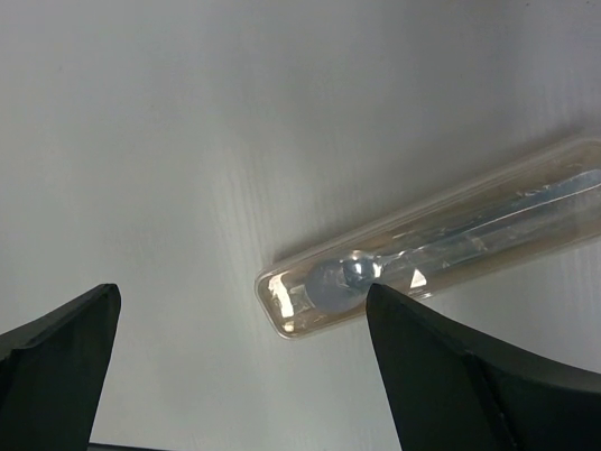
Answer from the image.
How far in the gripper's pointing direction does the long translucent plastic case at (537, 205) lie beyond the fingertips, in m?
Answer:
0.076 m
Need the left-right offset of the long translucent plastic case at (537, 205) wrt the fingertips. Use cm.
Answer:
right by 15.3 cm
